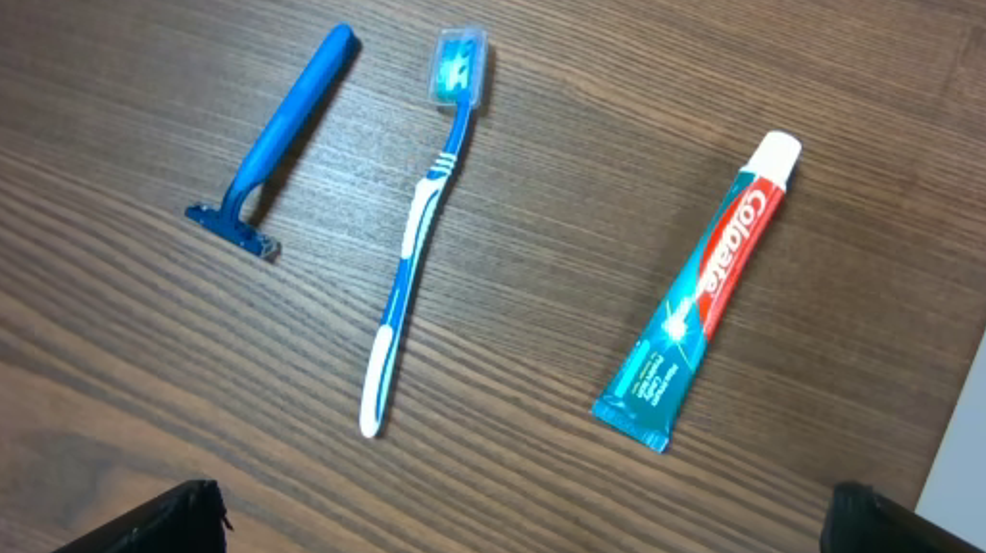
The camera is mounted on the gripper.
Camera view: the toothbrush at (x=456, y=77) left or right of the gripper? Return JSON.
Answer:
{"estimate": "left"}
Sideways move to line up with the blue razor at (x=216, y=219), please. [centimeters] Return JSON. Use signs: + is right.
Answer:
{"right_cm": -13.9}
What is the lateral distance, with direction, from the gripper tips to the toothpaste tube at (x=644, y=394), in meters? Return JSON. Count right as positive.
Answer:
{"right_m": 0.050}
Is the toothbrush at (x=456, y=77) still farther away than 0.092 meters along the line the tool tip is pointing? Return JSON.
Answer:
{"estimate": true}
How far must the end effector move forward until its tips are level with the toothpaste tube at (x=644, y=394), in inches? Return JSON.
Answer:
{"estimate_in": 5.8}
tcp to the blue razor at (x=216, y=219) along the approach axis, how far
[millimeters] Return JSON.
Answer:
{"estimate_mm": 192}
